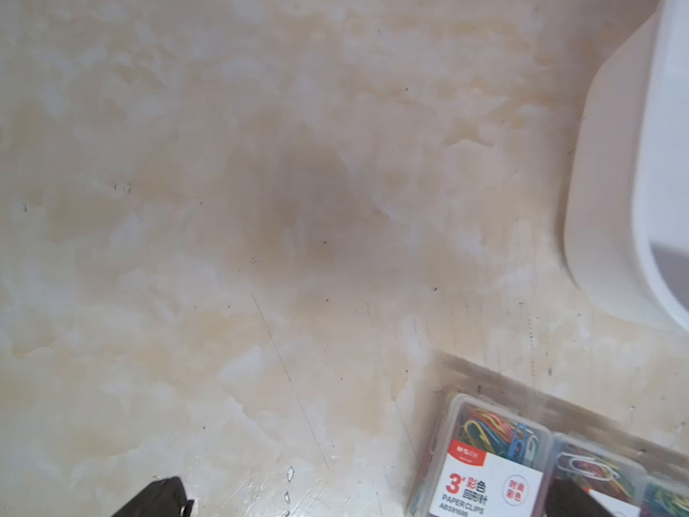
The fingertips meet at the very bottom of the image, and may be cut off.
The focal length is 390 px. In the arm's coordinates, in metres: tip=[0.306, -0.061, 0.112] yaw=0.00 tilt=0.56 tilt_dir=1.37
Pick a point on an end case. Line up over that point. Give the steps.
End case: at (476, 487)
Where the gripper would land: (331, 411)
Offset right in the picture ≈ 0.064 m
Offset up in the picture ≈ -0.028 m
Picture right, in the arm's axes = (cos(yaw), sin(yaw)) = (cos(0.00), sin(0.00)) = (1.000, 0.000)
Picture up, in the arm's axes = (-sin(yaw), cos(yaw)) = (0.000, 1.000)
Move = offset right · picture right + offset up · picture up = 0.064 · (1.000, 0.000) + (-0.028) · (0.000, 1.000) = (0.064, -0.028) m
New position = tip + move = (0.306, -0.061) + (0.064, -0.028) = (0.370, -0.089) m
Distance to move = √(0.064² + (-0.028)²) = 0.070 m
Lined up already (within 0.02 m)? 0.070 ≥ 0.02, so no
